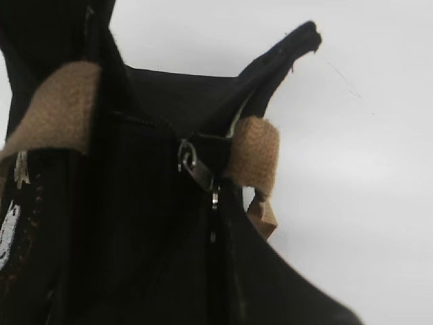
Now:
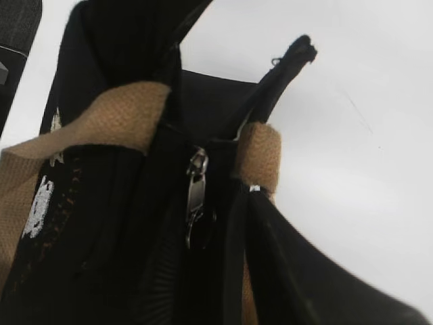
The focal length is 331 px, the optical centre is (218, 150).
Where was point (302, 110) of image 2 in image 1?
[290, 89]
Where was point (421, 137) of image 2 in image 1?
[422, 98]
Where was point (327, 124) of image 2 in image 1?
[319, 100]
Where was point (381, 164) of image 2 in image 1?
[384, 134]
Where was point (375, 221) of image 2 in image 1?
[386, 196]
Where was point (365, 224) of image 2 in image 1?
[376, 200]
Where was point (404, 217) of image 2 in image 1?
[417, 187]
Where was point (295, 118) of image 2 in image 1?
[283, 98]
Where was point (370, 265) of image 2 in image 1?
[388, 244]
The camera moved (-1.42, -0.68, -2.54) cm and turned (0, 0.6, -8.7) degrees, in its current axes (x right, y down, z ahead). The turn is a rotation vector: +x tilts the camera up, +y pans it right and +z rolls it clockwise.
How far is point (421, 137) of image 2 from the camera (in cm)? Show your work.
In image 1: (422, 98)
Lens distortion: small
With the camera's turn undone = (422, 98) rotated by (0, -0.6, 8.7) degrees = (423, 129)
Disparity in y = 129 - 137 = -8 px, too small to triangulate
Depth by eye: about 38.9 cm
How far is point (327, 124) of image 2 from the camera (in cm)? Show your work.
In image 1: (319, 100)
Lens distortion: small
With the camera's turn undone = (319, 100) rotated by (0, -0.6, 8.7) degrees = (322, 116)
Disparity in y = 116 - 124 = -8 px, too small to triangulate
Depth by eye: about 37.0 cm
